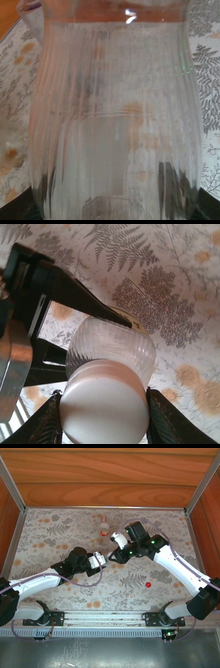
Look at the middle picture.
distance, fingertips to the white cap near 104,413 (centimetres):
1.1
